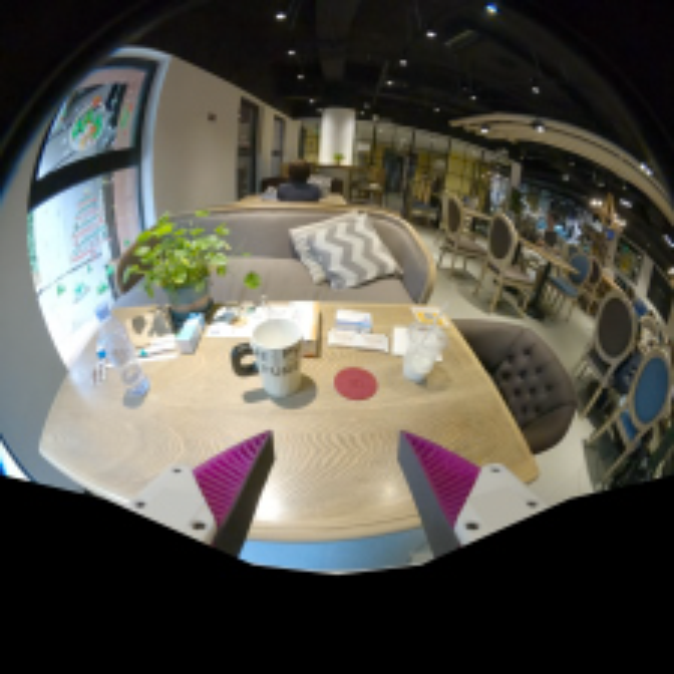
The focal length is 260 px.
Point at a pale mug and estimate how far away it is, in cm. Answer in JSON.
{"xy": [275, 359], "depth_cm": 42.4}
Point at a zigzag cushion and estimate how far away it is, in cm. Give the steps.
Position in the image: (341, 248)
Edge pixels: (304, 264), (382, 240)
Size in the image = √((382 - 304)² + (264 - 240)²) = 82 px
True size ≈ 45.9 cm
Depth = focal length · true size / size in the image = 260 · 45.9 / 82 = 145.5 cm
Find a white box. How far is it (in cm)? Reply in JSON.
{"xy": [353, 326], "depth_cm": 68.6}
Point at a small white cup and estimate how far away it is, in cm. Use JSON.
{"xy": [422, 353], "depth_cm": 52.1}
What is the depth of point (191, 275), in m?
0.579
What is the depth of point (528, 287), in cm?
217.8
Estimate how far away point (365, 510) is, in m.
0.329
